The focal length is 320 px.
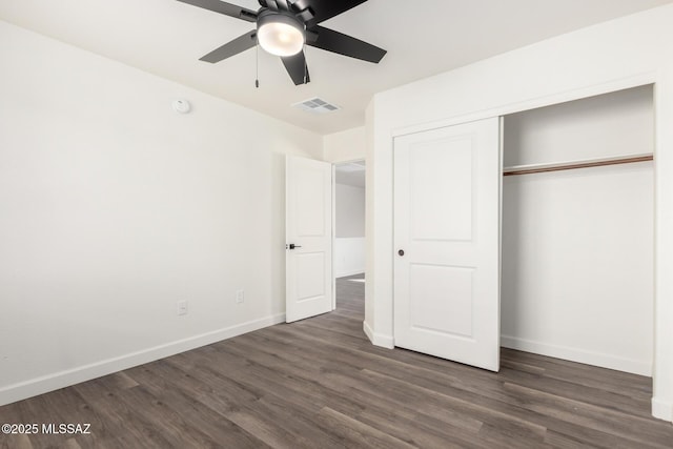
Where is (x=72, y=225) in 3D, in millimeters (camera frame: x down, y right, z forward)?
(8, -2073, 2496)

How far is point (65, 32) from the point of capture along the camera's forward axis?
2344 mm

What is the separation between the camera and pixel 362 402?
219cm

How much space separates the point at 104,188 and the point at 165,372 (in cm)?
163

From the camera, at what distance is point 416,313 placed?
3.10 m

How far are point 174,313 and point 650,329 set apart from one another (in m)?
4.13

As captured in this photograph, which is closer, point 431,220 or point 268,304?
point 431,220

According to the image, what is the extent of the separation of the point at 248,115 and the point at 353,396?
319cm

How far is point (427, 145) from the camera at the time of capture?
10.00 feet

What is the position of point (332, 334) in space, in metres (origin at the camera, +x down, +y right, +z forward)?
(1.25, -0.04, 3.62)

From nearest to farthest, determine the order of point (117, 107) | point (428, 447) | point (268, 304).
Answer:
point (428, 447), point (117, 107), point (268, 304)

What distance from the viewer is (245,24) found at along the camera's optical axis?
2268 mm

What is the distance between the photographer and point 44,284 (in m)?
2.37

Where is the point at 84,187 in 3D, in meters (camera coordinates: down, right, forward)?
(-0.30, -2.03, 2.57)

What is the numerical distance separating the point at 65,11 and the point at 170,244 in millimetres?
1900

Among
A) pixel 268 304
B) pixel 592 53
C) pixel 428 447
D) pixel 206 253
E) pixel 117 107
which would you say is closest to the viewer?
pixel 428 447

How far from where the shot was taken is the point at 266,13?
5.30 ft

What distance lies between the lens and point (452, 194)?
291 cm

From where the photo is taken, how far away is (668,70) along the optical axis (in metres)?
2.05

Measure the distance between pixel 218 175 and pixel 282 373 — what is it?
7.08 ft

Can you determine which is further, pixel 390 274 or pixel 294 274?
pixel 294 274

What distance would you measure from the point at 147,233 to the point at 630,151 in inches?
168
